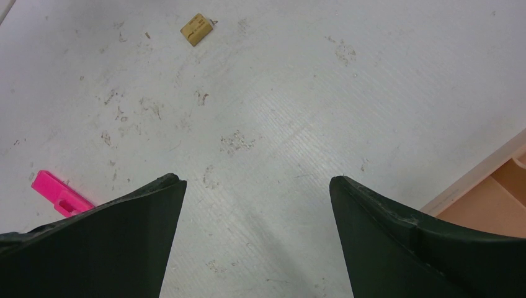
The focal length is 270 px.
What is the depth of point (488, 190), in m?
0.216
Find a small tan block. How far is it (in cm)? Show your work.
Location: (198, 28)
Edges: (186, 38), (206, 20)
Apparent size = √((206 − 186)² + (38 − 20)²) = 27 px
Real size ≈ 3.2 cm
Distance = focal length × real size ÷ apparent size = 270 × 3.2 ÷ 27 = 32.0 cm
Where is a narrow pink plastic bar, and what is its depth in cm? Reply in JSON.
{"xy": [68, 201], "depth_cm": 31.3}
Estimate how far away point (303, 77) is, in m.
0.280
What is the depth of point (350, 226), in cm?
11.9
